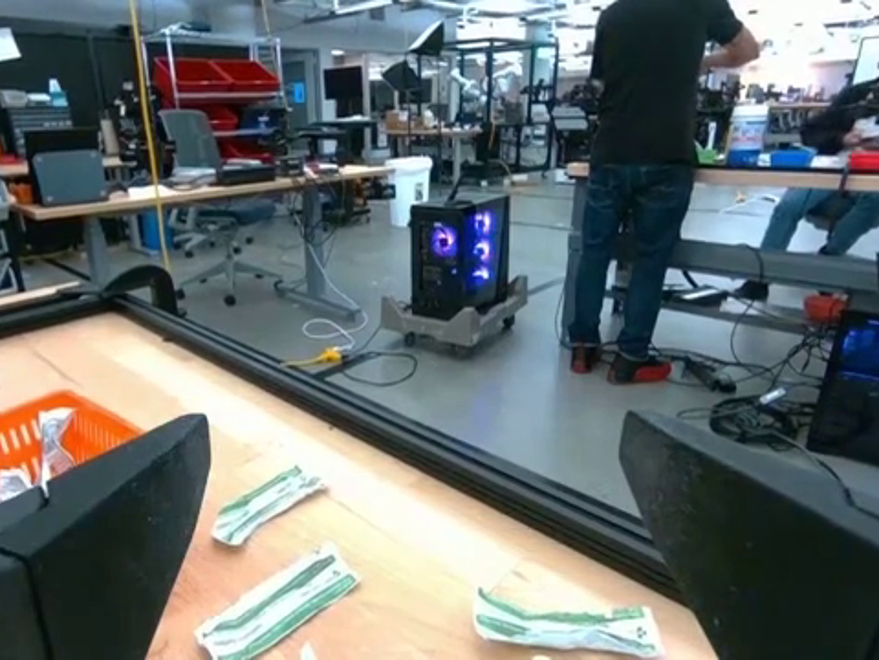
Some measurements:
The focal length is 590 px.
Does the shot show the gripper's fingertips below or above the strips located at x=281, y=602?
above
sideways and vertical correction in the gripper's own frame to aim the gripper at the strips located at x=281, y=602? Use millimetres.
left 48 mm and down 178 mm
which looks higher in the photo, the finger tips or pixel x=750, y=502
the finger tips
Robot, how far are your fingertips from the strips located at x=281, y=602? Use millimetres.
229 mm
